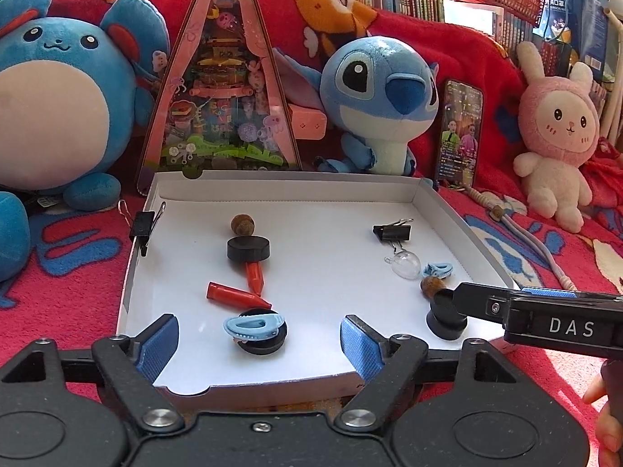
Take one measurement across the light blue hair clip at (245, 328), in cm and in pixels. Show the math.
True span ≈ 3.5 cm
Opposite edges: (225, 331), (282, 325)
Apparent span = √((282 - 225)² + (331 - 325)²) = 57 px
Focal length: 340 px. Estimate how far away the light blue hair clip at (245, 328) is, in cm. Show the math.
Distance from the camera = focal length · true span / apparent span = 340 · 3.5 / 57 = 20.9 cm
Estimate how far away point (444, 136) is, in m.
0.424
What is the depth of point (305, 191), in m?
0.346
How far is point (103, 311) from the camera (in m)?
0.212
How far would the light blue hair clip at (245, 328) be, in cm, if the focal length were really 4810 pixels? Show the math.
Distance from the camera = focal length · true span / apparent span = 4810 · 3.5 / 57 = 295.4 cm
